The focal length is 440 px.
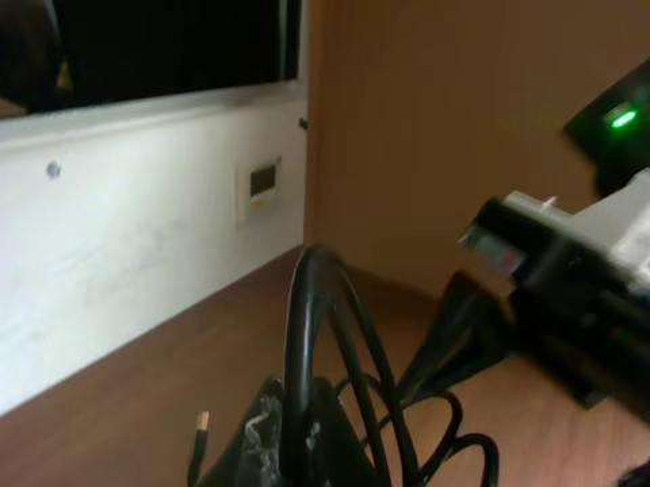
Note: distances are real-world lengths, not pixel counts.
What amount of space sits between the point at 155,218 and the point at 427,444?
54.7cm

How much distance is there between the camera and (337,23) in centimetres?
87.0

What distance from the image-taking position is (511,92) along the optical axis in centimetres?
75.3

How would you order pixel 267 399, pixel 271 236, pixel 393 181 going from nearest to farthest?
pixel 267 399
pixel 393 181
pixel 271 236

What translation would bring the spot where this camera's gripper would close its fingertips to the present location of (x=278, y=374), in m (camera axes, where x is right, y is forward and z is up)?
(-0.073, 0.631, -0.183)

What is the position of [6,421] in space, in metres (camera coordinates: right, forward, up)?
(-0.450, 0.592, -0.251)

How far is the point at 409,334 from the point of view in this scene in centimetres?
84.8

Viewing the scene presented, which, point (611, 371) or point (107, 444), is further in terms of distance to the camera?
point (107, 444)

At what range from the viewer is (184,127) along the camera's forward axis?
71.3 cm

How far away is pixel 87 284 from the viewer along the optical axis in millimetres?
654

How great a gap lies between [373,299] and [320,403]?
87.4 centimetres

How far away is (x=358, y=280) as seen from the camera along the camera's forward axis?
1006mm

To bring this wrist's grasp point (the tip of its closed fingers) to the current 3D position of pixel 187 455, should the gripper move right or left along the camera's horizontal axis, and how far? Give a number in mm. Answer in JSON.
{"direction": "left", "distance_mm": 179}

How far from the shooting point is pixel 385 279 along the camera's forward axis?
1019mm

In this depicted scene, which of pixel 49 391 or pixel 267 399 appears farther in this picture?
pixel 49 391

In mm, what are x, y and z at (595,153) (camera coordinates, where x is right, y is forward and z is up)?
(129, 215, 43)

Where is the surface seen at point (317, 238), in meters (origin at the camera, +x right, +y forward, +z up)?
(-0.020, 1.113, 0.012)

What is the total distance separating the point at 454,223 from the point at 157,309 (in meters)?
0.594

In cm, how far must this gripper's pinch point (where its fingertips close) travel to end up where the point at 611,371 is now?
13.7

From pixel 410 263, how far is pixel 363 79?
0.399 meters

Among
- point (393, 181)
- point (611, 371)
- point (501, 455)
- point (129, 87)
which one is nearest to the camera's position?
point (611, 371)

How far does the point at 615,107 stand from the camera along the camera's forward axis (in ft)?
0.667

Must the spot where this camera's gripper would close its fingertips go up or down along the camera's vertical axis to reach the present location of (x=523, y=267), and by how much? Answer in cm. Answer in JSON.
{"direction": "up", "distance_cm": 2.6}

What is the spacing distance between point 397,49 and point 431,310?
1.703 ft

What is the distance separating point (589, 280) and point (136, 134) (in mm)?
642

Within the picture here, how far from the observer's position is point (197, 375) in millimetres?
707

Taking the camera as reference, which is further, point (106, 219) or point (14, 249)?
point (106, 219)
